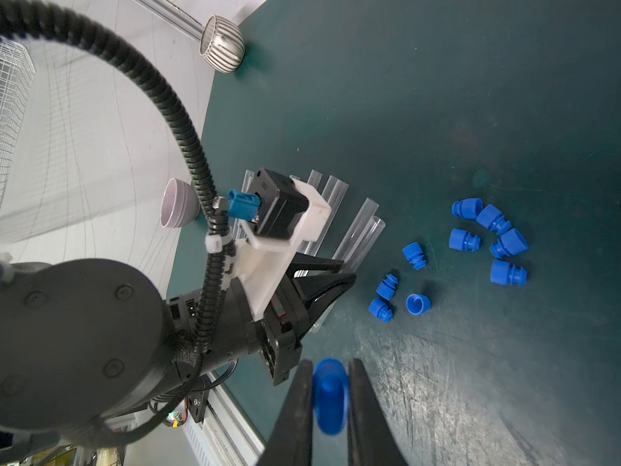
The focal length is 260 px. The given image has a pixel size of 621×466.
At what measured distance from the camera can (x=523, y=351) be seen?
175mm

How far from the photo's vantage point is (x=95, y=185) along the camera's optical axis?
26.67 inches

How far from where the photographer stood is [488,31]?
8.90 inches

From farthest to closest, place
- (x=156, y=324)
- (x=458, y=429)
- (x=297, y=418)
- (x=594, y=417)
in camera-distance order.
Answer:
(x=458, y=429), (x=594, y=417), (x=156, y=324), (x=297, y=418)

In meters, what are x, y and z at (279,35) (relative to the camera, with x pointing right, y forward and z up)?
(-0.061, 0.528, 0.375)

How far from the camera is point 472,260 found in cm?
20.8

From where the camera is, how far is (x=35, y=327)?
0.359 feet

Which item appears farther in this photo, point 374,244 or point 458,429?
point 374,244

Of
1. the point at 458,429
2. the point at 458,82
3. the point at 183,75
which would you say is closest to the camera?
the point at 458,429

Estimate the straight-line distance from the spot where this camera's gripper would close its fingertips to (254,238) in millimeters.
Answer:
89

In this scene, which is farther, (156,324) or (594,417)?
(594,417)

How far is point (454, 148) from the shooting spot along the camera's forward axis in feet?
0.763

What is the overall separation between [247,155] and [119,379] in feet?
1.545

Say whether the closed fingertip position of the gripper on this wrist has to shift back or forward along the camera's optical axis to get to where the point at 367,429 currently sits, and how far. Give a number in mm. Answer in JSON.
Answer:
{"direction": "back", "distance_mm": 32}

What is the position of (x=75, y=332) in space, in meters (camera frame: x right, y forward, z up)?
(-0.094, 0.113, -0.037)

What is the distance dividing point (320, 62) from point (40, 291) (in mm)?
421

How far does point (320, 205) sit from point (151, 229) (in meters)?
0.744

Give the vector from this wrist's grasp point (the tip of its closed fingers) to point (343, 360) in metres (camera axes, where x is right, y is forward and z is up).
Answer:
(0.030, 0.189, -0.080)

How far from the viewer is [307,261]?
0.219 m

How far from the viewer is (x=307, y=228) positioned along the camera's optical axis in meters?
0.173

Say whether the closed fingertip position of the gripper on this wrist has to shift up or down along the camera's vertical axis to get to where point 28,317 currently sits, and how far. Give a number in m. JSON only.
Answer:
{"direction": "up", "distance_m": 0.018}

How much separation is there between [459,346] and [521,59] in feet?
0.742

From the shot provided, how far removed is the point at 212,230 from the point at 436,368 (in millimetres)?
204

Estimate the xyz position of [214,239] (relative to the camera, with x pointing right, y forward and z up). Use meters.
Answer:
(-0.050, 0.141, -0.003)

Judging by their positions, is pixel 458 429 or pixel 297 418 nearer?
pixel 297 418

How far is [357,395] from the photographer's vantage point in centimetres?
7.5

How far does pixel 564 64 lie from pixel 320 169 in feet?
0.843
